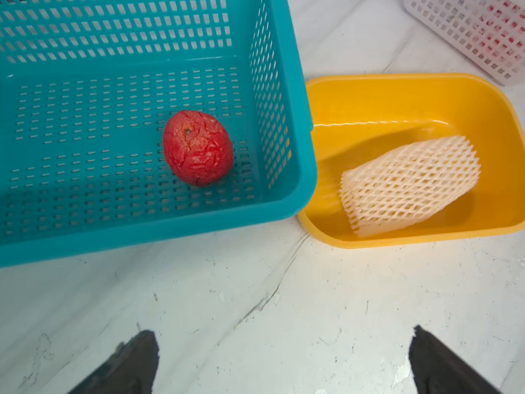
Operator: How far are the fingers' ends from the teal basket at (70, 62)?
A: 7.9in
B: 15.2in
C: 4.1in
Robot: B
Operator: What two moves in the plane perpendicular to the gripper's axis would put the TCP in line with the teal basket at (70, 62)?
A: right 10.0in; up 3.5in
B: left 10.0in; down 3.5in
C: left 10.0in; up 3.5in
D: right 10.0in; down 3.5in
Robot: C
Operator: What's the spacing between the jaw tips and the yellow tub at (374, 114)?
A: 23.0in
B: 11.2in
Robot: B
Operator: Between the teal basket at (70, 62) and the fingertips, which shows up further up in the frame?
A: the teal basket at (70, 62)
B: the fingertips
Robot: A
